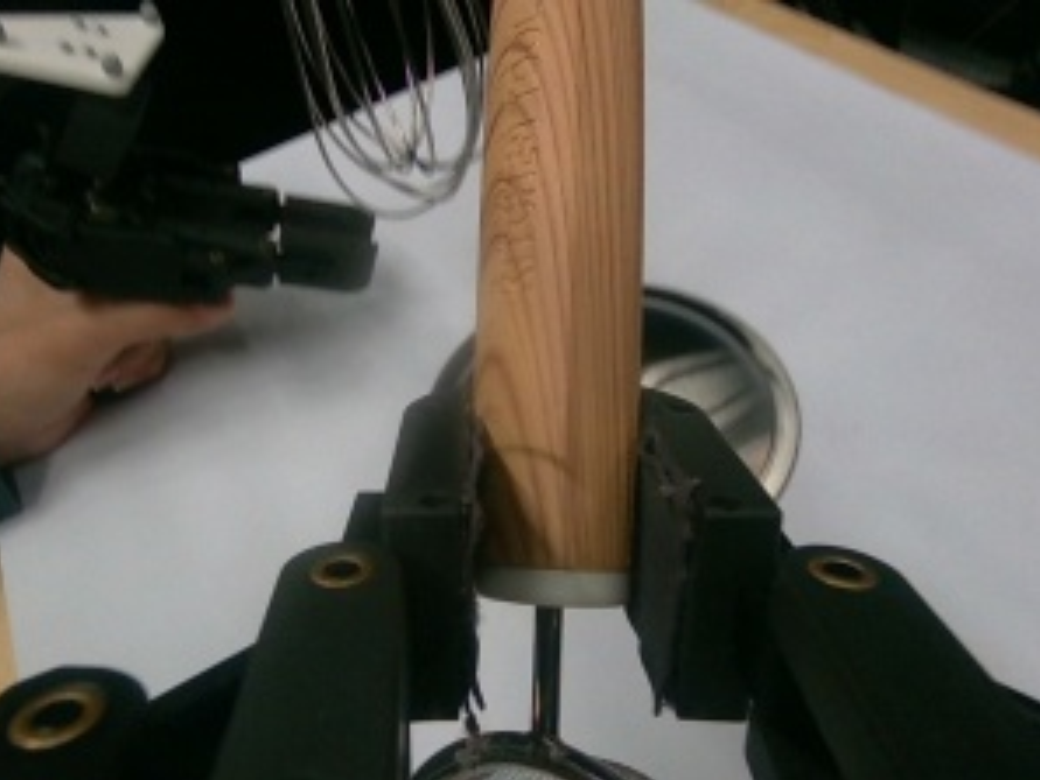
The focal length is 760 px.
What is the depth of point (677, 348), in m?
0.32
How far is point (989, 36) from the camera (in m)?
1.35
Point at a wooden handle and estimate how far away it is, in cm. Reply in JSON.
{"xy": [558, 341], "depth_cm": 9.6}
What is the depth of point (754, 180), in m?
0.38
